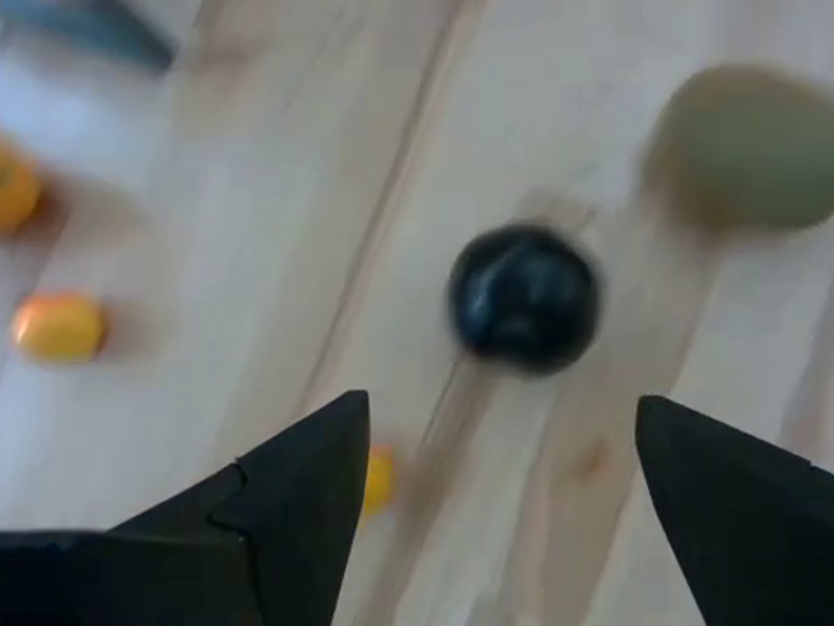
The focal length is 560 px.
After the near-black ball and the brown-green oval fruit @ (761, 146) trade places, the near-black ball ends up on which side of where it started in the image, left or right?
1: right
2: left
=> 1
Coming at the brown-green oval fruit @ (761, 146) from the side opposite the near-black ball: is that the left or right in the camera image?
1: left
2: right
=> 2
